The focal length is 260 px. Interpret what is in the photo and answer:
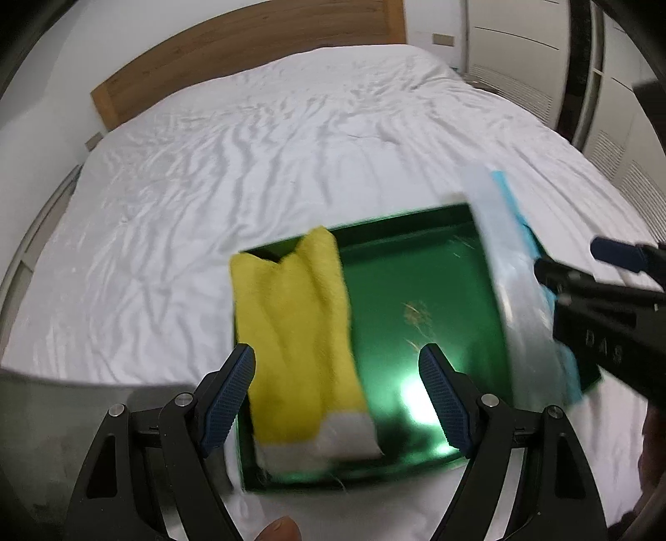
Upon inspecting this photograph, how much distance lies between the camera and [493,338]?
0.184m

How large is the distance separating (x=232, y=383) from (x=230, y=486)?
5.28 inches

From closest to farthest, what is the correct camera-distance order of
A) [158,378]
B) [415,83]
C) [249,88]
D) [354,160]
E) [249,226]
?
1. [158,378]
2. [249,226]
3. [354,160]
4. [415,83]
5. [249,88]

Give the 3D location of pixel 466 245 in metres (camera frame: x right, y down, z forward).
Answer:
(0.133, -0.036, 0.234)

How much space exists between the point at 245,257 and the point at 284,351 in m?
0.090

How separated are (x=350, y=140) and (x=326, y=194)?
6.15 inches

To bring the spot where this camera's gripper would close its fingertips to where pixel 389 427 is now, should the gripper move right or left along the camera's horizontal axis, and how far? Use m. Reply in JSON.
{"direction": "right", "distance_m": 0.040}

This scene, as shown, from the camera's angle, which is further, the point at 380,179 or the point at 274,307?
the point at 380,179

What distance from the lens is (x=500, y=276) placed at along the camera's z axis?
17.8 cm

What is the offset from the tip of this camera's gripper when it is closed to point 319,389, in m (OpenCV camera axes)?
(-0.010, 0.043, 0.042)

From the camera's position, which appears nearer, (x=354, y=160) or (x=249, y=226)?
(x=249, y=226)

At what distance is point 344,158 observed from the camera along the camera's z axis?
1.081 ft

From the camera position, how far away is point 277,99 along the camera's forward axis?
595mm

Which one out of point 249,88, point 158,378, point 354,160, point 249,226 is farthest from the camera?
point 249,88

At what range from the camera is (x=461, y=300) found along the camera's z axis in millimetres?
205

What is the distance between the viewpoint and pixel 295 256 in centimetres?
23.1

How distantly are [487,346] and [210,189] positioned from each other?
39.4 cm

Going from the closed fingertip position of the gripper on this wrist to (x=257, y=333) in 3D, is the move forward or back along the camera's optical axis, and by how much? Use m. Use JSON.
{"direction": "forward", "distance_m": 0.046}

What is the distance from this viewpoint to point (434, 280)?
0.714 feet

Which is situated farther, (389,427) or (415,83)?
(415,83)

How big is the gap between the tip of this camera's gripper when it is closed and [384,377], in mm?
73

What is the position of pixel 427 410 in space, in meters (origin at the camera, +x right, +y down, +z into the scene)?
(0.068, 0.095, 0.162)

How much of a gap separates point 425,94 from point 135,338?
778 mm

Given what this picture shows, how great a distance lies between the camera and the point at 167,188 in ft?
1.301

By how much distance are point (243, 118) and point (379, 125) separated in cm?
38.3

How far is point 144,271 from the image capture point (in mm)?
268

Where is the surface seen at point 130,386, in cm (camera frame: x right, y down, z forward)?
(-21.3, 11.1, 18.9)
